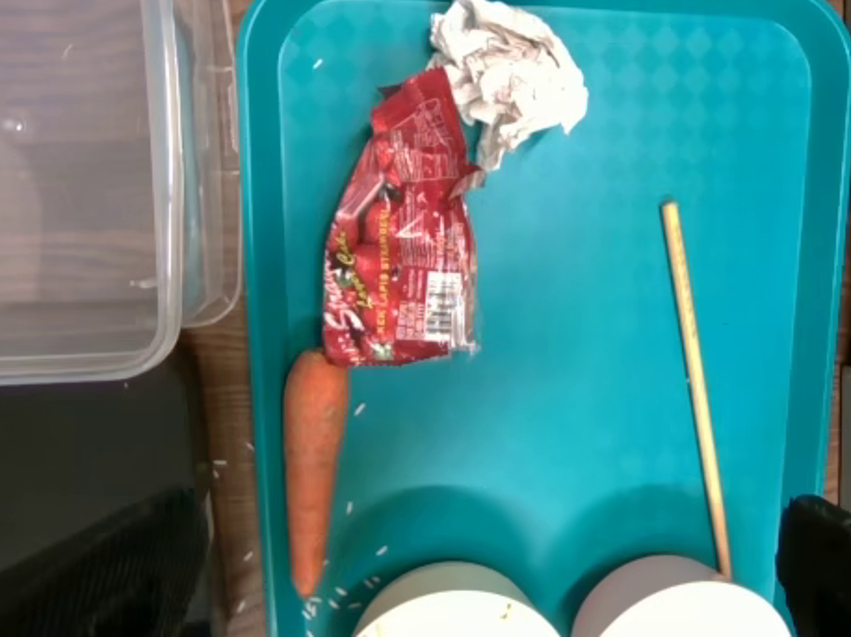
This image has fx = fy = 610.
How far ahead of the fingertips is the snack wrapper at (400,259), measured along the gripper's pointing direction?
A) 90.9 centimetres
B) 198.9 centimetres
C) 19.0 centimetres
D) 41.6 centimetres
C
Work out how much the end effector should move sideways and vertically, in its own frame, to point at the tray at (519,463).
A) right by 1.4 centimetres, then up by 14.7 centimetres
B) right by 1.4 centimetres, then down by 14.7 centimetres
B
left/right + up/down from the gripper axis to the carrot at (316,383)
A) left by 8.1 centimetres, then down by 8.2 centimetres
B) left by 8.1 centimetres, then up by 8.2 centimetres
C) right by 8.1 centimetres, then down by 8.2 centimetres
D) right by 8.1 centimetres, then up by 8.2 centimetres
A
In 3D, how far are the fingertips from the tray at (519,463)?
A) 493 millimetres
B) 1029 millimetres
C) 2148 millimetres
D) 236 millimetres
D
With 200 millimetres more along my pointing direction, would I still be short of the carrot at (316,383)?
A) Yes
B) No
B
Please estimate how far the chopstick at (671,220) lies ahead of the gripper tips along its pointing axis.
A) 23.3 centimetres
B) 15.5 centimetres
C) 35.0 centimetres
A
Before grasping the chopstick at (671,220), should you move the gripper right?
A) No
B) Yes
B
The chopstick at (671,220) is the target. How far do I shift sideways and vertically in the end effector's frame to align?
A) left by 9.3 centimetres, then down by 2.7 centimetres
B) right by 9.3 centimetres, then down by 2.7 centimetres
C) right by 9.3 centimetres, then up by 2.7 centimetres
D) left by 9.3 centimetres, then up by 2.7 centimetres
B
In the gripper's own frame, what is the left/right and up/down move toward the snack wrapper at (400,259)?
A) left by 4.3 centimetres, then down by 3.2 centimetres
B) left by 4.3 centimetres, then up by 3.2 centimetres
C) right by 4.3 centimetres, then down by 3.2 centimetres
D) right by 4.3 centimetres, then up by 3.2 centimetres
A
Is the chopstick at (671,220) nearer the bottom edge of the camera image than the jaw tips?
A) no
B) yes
A
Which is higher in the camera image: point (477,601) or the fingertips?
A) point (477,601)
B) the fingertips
B
